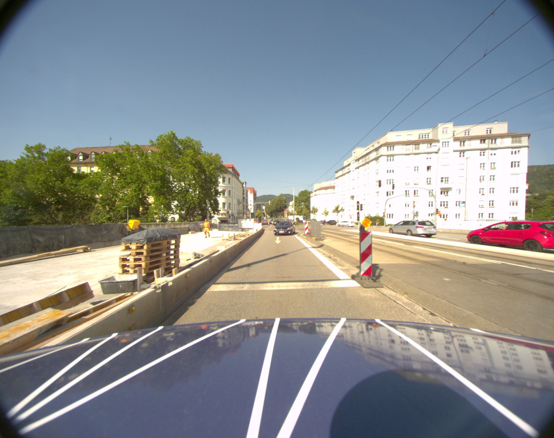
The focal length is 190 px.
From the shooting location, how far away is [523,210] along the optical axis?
140 ft

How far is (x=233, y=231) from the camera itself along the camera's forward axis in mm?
30485

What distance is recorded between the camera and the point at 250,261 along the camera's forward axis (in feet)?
26.4

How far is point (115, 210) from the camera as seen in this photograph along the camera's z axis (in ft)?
105

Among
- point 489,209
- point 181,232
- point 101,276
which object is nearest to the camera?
point 101,276

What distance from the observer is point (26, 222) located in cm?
3282

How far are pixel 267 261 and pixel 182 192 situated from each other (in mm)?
29350

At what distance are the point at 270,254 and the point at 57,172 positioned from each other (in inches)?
2026

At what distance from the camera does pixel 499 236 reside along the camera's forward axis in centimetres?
1015

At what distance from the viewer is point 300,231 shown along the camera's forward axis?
81.7 ft

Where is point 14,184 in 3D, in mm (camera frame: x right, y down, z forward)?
(-41106, -5676, 30333)

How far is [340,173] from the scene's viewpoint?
7305 centimetres

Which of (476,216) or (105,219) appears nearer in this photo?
(105,219)

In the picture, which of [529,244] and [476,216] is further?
[476,216]

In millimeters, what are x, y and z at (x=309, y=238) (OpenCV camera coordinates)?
(2425, 1294, 14928)

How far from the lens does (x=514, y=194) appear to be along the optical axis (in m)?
43.1

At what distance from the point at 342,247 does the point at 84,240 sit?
14.5 m

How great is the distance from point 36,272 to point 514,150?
7231 centimetres

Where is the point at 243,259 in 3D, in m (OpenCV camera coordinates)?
(-1.49, 1.65, 8.36)

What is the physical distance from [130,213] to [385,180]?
2109 inches

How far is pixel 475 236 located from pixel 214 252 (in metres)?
14.9

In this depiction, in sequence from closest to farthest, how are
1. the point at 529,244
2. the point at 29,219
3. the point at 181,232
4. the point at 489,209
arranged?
1. the point at 529,244
2. the point at 181,232
3. the point at 29,219
4. the point at 489,209

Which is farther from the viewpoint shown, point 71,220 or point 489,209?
point 489,209
